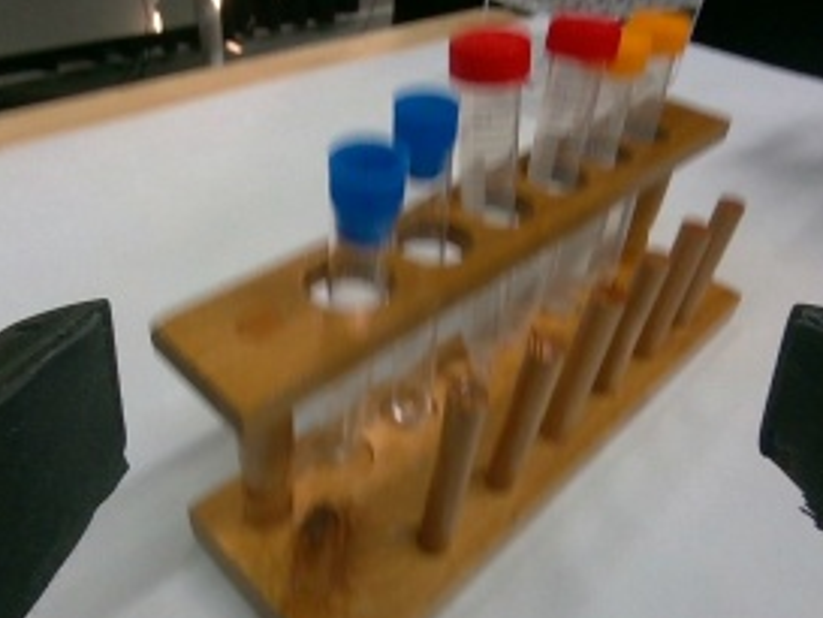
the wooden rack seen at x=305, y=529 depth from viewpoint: 0.182 m
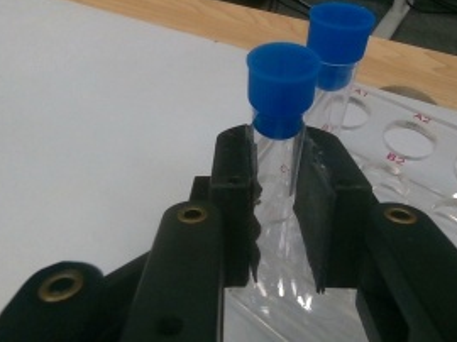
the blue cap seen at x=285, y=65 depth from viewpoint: 0.067 m
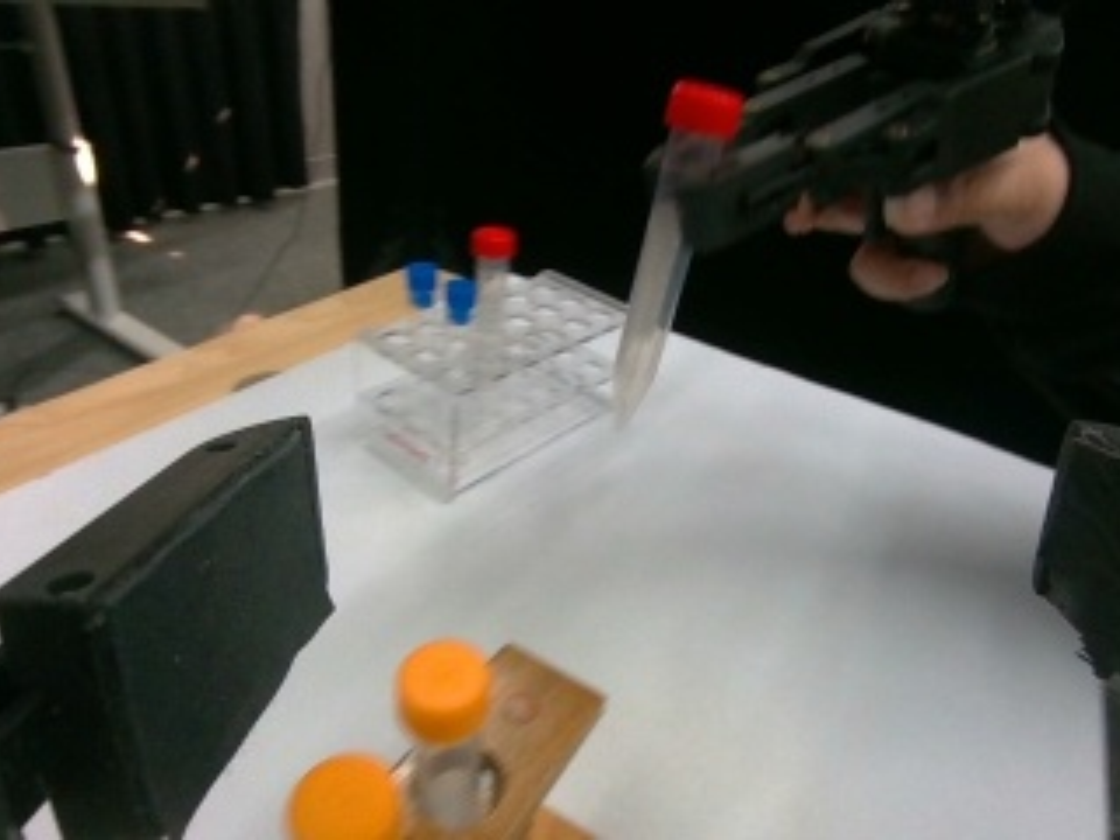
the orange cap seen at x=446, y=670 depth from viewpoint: 0.170 m
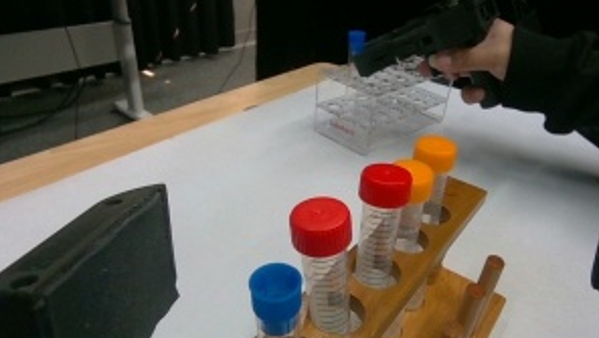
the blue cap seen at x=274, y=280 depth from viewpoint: 0.137 m
